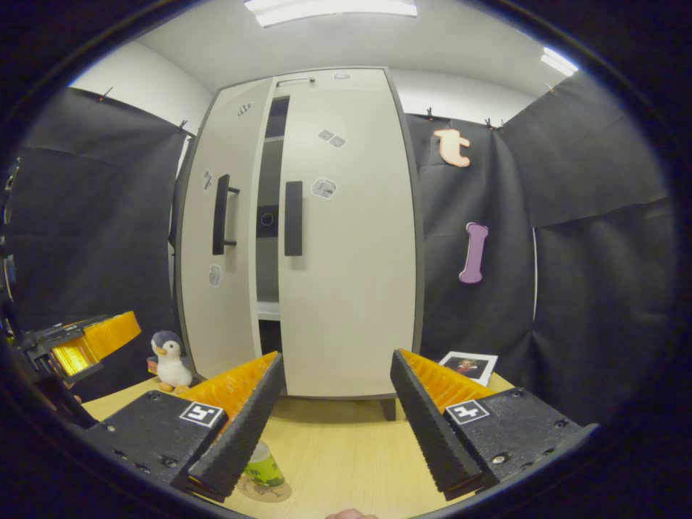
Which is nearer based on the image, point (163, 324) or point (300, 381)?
point (300, 381)

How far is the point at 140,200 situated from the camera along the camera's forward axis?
2.071 ft

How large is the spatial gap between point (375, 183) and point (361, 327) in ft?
0.975

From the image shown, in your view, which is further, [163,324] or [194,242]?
[163,324]

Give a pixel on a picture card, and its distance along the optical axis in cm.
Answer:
(467, 364), 57.0 cm

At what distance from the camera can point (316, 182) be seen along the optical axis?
1.283ft

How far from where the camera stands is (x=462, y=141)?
92.7cm

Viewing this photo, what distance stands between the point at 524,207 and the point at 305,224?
107.8 cm

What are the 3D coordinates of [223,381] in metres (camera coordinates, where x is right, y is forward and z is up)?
(-0.063, 0.093, -0.073)

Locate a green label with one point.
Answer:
(263, 465)

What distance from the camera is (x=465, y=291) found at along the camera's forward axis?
91.3 cm

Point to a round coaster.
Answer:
(267,493)

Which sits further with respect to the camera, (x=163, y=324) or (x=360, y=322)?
(x=163, y=324)

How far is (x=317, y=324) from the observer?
38.6cm

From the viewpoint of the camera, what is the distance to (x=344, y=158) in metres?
0.398

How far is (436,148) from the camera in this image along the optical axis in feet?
3.100

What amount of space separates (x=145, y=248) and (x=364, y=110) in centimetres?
95.0

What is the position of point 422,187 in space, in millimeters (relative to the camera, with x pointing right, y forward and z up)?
(340, 932, 356)

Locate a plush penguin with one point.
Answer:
[170,360]

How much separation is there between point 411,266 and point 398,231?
0.076 metres

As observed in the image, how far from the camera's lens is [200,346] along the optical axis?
1.369 feet
